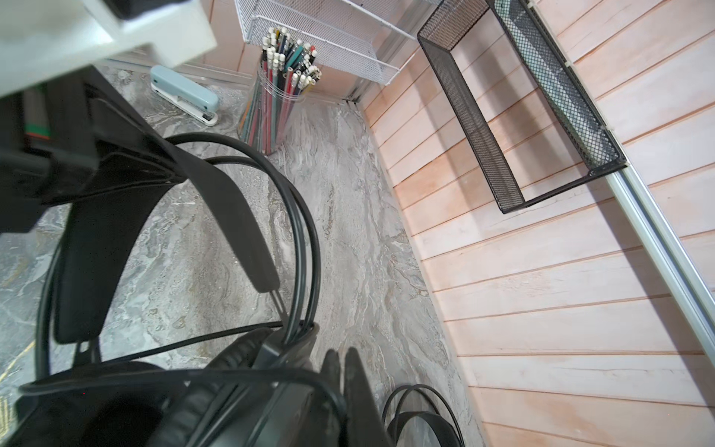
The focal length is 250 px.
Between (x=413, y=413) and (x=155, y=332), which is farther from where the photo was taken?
(x=413, y=413)

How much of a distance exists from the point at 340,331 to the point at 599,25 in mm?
609

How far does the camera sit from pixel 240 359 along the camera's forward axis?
0.408ft

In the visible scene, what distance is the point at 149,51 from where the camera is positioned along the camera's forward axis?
105 millimetres

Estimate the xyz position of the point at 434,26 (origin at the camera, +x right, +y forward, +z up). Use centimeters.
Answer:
(16.9, 44.3, 31.9)

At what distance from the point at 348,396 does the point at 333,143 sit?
580 millimetres

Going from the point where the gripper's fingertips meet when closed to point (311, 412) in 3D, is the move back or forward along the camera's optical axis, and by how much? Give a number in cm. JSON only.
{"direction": "back", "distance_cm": 3.2}

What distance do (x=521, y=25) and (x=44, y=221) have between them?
656 mm

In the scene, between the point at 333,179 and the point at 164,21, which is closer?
the point at 164,21

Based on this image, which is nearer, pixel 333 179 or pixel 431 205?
pixel 333 179

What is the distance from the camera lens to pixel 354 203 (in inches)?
22.47

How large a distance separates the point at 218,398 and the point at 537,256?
0.558m

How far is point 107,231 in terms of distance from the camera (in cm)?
16.8

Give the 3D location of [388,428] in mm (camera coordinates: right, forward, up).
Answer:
(79, 402, -316)

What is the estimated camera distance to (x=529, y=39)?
0.345 m

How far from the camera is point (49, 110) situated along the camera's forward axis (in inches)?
4.03

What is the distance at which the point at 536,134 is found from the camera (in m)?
0.452

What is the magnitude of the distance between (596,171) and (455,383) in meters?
0.466

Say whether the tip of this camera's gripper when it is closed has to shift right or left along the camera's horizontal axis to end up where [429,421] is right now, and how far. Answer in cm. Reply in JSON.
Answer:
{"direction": "right", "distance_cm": 16.3}

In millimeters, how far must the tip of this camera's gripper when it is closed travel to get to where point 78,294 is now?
178

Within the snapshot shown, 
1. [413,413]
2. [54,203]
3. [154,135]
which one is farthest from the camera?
[413,413]

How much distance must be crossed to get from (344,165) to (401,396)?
1.502 ft

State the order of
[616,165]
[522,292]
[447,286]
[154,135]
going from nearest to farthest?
[154,135], [616,165], [522,292], [447,286]

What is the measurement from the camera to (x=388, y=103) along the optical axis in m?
0.686

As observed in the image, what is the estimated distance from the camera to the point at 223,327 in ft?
1.153

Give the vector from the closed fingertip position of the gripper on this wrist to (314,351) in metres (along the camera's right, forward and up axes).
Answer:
(-0.040, 0.311, -0.152)

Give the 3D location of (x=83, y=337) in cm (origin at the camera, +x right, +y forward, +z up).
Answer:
(-16.7, 16.3, -7.3)
